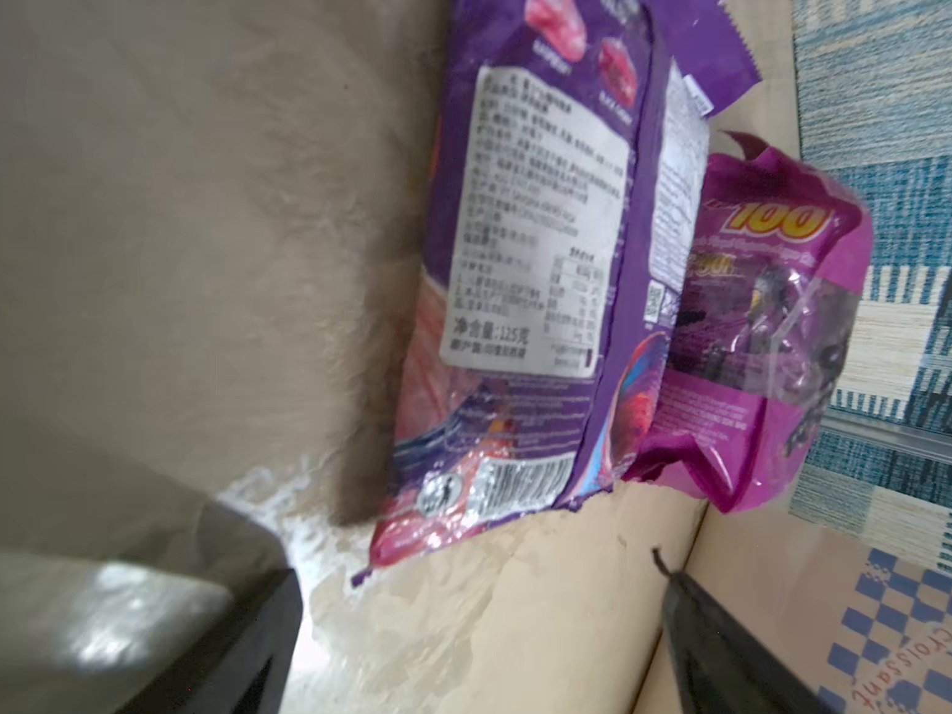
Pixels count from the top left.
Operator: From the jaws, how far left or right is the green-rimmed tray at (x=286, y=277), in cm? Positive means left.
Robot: Can't see any green-rimmed tray
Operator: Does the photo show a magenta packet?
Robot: Yes
